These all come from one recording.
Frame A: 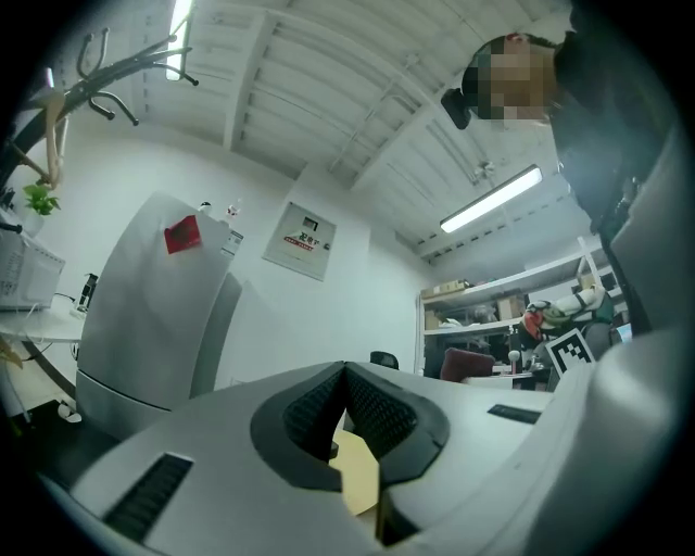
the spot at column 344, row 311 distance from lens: 4.1 feet
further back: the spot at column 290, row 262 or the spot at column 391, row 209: the spot at column 391, row 209
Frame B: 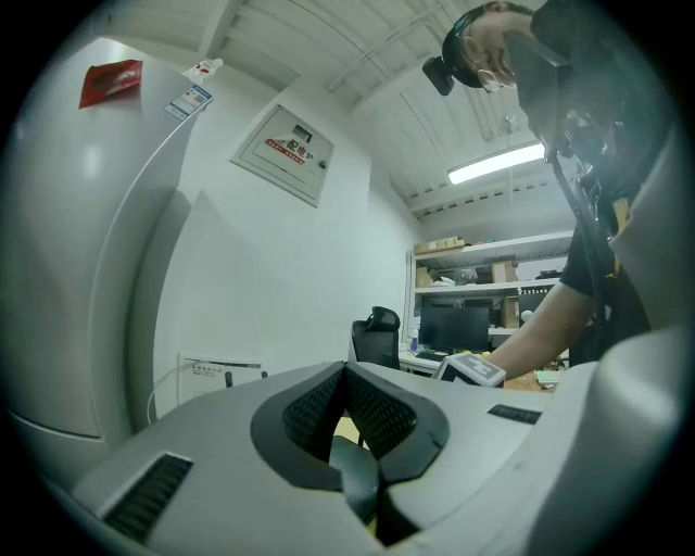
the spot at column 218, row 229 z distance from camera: 1.6 feet
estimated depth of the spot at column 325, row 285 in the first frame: 4.0 feet
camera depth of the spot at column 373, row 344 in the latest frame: 3.3 feet
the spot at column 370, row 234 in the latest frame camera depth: 4.8 feet
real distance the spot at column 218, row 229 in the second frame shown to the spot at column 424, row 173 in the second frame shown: 7.5 feet
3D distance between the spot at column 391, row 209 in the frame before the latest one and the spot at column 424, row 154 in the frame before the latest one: 2.7 feet
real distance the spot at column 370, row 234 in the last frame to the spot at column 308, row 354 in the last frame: 3.8 feet
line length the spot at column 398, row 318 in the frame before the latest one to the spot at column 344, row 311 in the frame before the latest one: 3.1 feet
